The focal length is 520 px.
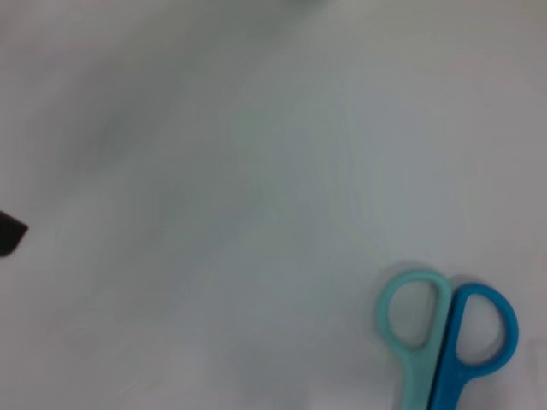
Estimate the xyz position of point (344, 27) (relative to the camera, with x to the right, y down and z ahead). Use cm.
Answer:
(2.9, -7.9, 23.1)

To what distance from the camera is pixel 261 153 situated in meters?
0.224

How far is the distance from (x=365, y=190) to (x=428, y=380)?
7.7 cm

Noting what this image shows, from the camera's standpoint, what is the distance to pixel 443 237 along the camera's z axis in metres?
0.209

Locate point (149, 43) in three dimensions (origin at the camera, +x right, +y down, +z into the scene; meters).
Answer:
(-0.060, -0.075, 0.239)

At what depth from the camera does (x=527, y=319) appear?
0.654 feet

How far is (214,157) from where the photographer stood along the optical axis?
226mm

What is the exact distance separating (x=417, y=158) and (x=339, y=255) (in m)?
0.052

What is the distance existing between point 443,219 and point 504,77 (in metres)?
0.066

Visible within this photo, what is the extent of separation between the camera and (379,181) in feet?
0.708

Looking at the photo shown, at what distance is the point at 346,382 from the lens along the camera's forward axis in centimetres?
20.2

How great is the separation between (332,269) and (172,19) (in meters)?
0.136

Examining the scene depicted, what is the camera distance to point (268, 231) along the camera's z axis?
21.7 centimetres

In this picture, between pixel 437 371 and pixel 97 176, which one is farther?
pixel 97 176

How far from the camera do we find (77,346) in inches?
8.52

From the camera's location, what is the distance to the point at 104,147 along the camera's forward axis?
23.2 centimetres

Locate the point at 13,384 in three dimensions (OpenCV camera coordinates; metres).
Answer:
(-0.110, 0.074, 0.217)
